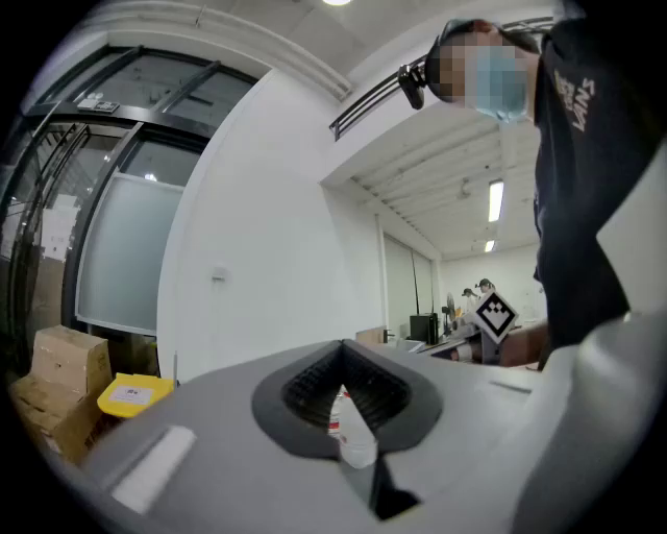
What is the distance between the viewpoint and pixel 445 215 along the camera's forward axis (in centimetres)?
250.3

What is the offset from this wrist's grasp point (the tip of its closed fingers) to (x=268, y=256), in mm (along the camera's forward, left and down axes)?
(1049, 528, -131)

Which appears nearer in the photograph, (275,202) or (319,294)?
(275,202)

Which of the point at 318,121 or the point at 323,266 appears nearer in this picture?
the point at 323,266

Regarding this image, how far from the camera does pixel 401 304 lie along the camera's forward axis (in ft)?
9.626

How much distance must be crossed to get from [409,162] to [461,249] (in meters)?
4.128

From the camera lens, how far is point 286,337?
3.793 ft

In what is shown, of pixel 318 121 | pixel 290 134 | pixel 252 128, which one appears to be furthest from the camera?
pixel 318 121

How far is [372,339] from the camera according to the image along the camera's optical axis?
186.4 centimetres

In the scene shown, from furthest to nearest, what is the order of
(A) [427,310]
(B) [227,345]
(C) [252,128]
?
(A) [427,310], (C) [252,128], (B) [227,345]

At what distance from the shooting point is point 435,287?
456.2 centimetres

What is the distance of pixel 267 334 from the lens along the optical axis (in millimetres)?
1059

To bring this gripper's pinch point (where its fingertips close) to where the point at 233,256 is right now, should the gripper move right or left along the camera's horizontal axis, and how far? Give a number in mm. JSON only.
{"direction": "left", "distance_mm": 714}

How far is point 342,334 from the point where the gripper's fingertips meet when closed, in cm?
159.6

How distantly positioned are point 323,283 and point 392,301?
170.4 cm

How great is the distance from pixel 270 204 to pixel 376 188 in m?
1.541

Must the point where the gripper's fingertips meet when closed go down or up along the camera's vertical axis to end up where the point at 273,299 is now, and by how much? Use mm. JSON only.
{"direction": "down", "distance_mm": 205}

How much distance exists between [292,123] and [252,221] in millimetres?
1420

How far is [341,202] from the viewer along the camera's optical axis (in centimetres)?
184.6

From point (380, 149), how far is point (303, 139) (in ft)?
3.191

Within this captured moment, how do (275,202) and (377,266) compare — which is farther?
(377,266)

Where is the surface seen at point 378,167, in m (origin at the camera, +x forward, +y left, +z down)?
(1.694, -0.526, -1.203)

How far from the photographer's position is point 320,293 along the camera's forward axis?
145.5cm

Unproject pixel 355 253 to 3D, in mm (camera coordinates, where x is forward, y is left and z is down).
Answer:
(1905, -249, -148)

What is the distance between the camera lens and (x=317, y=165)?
165.3 cm

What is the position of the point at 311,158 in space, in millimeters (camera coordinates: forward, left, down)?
(1600, 283, -1254)

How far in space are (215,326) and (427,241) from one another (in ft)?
15.078
